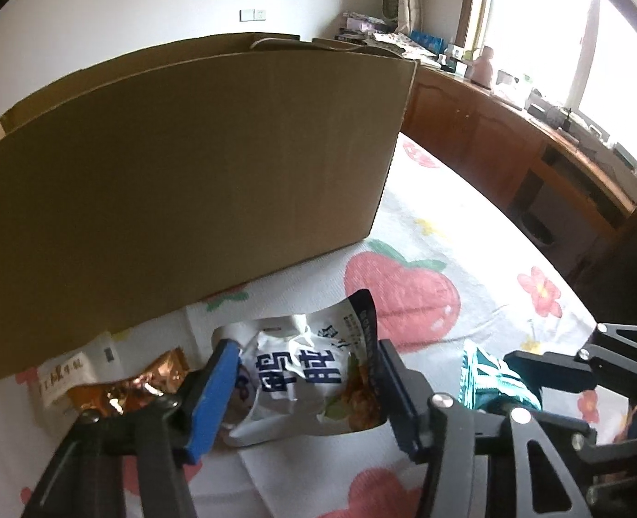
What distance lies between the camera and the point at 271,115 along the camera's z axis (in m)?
0.090

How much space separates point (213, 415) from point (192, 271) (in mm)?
72

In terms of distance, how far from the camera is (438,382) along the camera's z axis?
13.7 centimetres

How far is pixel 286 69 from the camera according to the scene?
79 millimetres

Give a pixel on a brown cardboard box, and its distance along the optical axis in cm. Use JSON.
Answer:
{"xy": [171, 175], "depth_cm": 8.5}

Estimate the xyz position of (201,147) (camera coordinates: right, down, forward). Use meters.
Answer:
(-0.039, -0.038, 0.084)

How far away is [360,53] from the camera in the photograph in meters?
0.087

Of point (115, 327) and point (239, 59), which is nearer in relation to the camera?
point (239, 59)

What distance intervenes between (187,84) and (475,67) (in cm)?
163.7

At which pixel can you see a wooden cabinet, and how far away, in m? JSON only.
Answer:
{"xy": [516, 129], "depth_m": 0.873}

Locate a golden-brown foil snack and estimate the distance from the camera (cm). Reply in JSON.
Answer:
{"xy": [125, 388], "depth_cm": 10.0}

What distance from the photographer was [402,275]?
187mm

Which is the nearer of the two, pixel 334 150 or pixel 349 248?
pixel 334 150

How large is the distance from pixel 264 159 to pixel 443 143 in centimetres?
145.0

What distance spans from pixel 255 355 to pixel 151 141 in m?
0.090

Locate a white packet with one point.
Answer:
[63, 374]

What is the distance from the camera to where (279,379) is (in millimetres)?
102

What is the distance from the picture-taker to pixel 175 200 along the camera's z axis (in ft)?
0.307

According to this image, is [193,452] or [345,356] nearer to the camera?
[193,452]

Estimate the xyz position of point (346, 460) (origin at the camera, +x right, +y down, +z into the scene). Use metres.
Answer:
(0.014, 0.094, 0.108)

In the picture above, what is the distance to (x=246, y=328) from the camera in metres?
0.123
